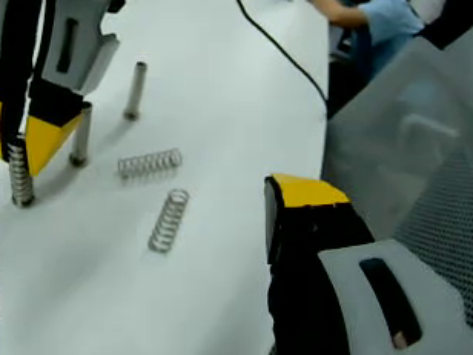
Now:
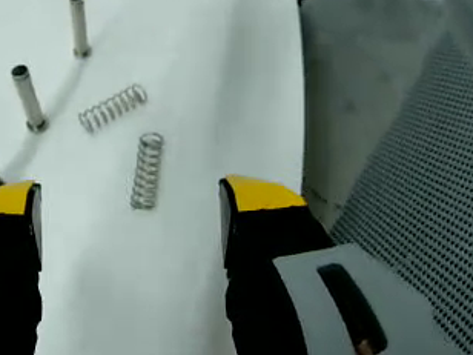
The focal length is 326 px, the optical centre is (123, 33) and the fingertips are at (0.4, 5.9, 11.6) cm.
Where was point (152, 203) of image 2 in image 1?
[168, 249]
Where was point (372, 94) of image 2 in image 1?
[383, 220]
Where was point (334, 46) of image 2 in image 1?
[354, 172]
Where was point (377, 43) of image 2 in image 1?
[396, 174]
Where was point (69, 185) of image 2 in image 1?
[96, 220]
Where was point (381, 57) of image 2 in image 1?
[398, 188]
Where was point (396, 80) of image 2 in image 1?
[407, 207]
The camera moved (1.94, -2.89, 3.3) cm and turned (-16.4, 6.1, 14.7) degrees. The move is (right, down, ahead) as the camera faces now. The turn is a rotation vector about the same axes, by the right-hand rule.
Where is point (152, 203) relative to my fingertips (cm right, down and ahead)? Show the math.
Match in image 1: (168, 249)
Lens distortion: too large to triangulate
Depth ~ 18.3 cm
Right of the camera ~ 1.8 cm
Down from the camera ~ 10.6 cm
Offset = (right, down, depth) - fingertips = (1.8, 10.6, 18.3) - (0.4, 5.9, 11.6) = (1.4, 4.7, 6.7) cm
If I closed now, would that point be between the fingertips? no
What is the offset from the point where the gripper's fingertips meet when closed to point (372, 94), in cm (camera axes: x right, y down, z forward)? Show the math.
Match in image 1: (383, 220)
Lens distortion: too large to triangulate
Depth ~ 21.1 cm
Right of the camera ~ 20.8 cm
Down from the camera ~ 5.1 cm
Offset = (right, down, depth) - fingertips = (20.8, 5.1, 21.1) - (0.4, 5.9, 11.6) = (20.4, -0.8, 9.5) cm
If I closed now, would that point be between the fingertips? no
